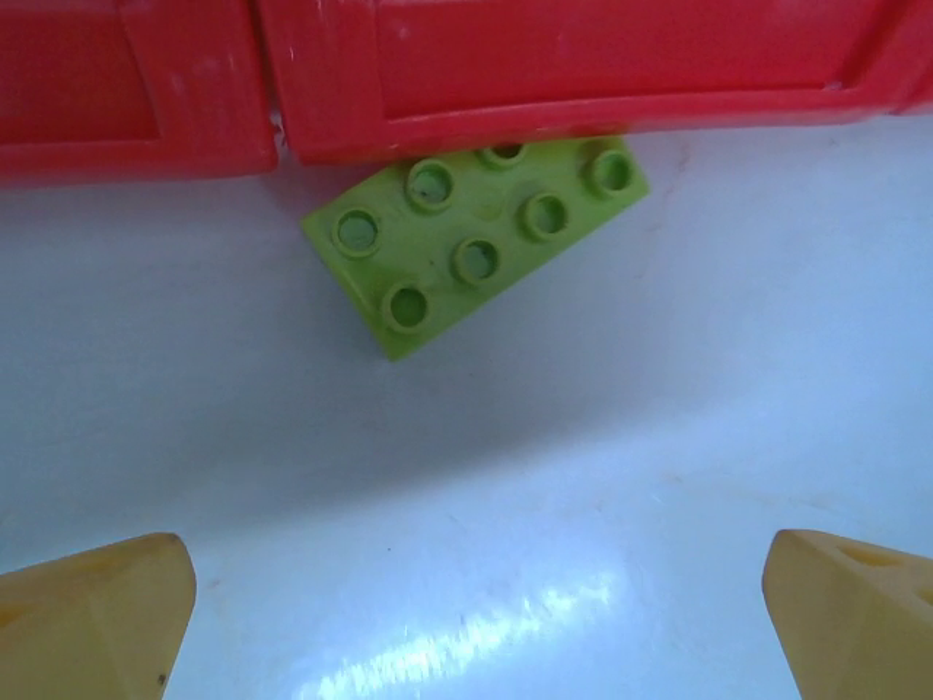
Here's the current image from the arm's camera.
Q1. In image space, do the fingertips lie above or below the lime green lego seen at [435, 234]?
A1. Below.

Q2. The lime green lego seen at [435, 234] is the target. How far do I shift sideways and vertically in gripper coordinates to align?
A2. Left 0.8 centimeters, up 4.4 centimeters.

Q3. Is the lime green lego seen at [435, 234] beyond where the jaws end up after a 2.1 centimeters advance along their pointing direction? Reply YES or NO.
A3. YES.

